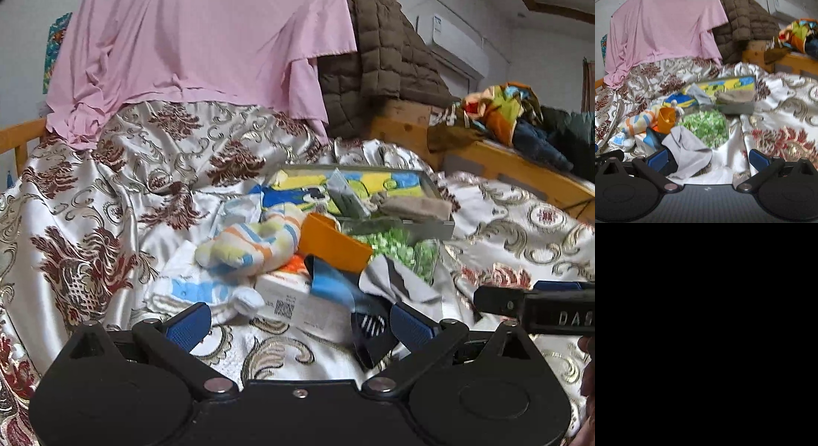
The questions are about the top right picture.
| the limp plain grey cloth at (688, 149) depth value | 242 mm |
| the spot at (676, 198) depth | 45 mm |
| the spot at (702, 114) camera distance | 356 mm |
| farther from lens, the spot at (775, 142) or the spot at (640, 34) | The spot at (640, 34) |
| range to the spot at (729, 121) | 366 mm |
